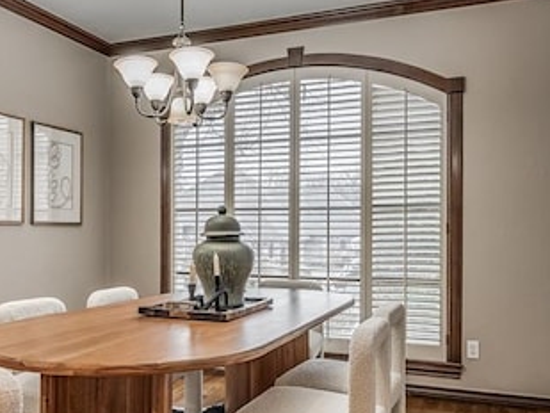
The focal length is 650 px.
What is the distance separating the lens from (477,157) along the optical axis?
4362 millimetres

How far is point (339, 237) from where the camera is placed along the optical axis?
4.62 metres

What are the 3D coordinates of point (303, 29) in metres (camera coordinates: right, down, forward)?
(0.18, -1.25, 4.78)

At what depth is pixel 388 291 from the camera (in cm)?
450

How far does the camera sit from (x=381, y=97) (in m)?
4.59

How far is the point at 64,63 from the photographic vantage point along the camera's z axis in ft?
15.4

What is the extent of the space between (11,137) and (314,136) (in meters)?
2.08

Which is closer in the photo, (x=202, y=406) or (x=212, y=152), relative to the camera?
(x=202, y=406)

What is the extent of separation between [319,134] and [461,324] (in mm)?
1577

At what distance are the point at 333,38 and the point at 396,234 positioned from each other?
143cm

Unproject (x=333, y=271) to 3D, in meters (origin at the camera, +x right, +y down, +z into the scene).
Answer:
(0.39, 0.45, 4.61)

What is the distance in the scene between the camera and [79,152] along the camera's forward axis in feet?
15.7

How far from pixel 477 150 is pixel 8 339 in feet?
10.8

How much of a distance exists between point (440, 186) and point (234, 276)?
2.19 m

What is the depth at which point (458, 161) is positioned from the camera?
14.4 ft

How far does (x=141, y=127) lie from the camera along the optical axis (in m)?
5.13

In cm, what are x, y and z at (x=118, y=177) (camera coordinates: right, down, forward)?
(-127, -24, 519)

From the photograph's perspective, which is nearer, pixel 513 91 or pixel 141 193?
pixel 513 91

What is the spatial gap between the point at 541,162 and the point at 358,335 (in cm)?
263

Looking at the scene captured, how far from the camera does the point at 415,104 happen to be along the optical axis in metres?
4.52
